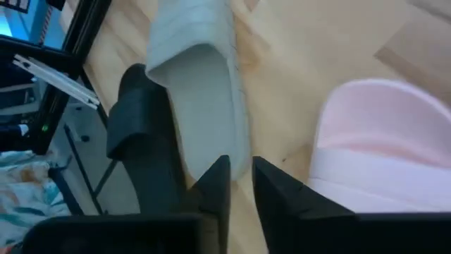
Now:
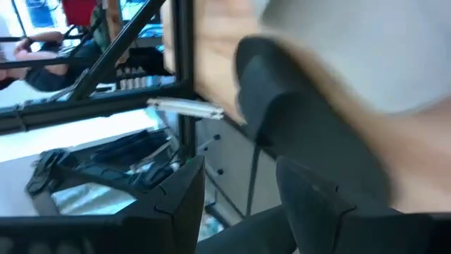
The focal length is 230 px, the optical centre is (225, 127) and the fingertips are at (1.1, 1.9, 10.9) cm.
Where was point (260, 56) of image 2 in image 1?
[141, 90]
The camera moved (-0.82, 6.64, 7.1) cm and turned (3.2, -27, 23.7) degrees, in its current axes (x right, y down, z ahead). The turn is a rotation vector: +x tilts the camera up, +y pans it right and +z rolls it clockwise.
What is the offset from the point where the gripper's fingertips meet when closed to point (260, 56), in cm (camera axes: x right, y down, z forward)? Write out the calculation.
Same point in image 1: (141, 90)
Lens distortion: small
With the camera's turn undone = (141, 90) rotated by (-3.2, 27, -23.7) degrees = (246, 118)
Disparity in y = 118 - 56 = 62 px
Pixels from centre = 118 - 127 = -9 px
Depth = (focal length * move down - pixels from centre * move ahead) / disparity = (230 * 6.64 - (-9) * 7.1) / 62 = (1527.2 - (-63.9)) / 62 = 1591.1 / 62 = 25.7 cm
Right of the camera = (x - centre x) * depth / focal length = (260 - 225) * 25.7 / 230 = 3.9 cm
Down from the camera = (y - centre y) * depth / focal length = (56 - 127) * 25.7 / 230 = -7.9 cm
From the fingertips = (right, down, depth) - fingertips = (3.9, -7.9, 25.7) - (1.1, 1.9, 10.9) = (2.8, -9.8, 14.8) cm
Between the fingers? no
